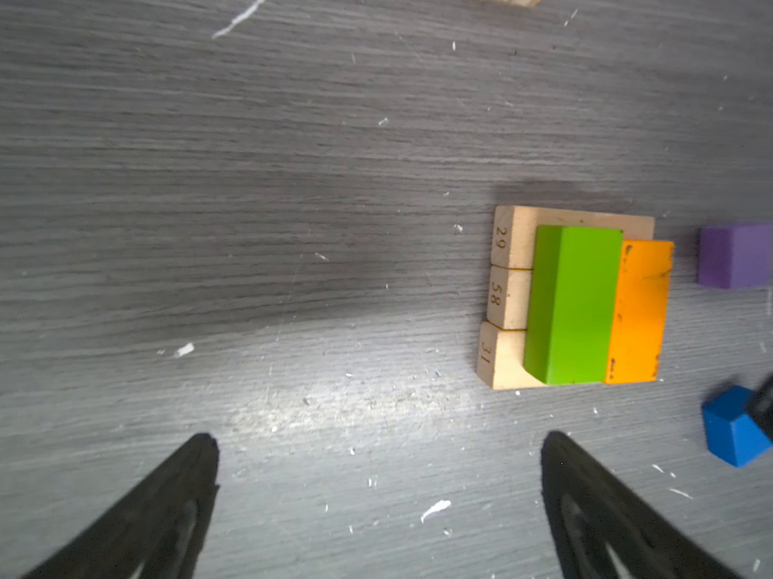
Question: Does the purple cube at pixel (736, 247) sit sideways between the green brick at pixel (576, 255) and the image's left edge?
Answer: No.

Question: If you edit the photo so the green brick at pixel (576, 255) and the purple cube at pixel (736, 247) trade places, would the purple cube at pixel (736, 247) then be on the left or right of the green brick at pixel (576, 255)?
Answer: Left.

